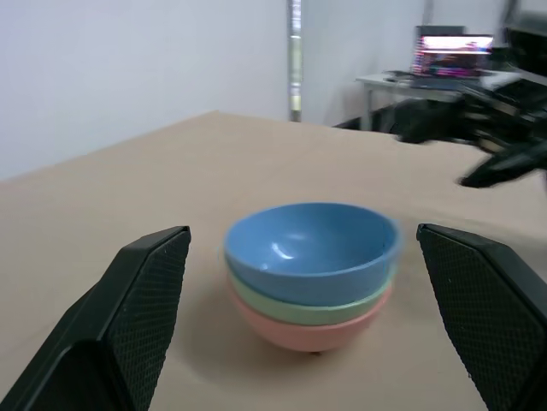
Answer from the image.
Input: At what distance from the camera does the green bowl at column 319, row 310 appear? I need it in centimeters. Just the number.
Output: 21.3
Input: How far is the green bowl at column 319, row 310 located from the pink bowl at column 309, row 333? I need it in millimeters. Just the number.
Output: 20
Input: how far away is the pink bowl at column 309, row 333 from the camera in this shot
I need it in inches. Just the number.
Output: 8.7
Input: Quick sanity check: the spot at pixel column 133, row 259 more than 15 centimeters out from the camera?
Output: no
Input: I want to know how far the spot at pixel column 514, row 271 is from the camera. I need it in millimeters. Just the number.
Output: 68
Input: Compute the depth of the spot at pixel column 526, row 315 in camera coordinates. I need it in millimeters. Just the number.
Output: 61
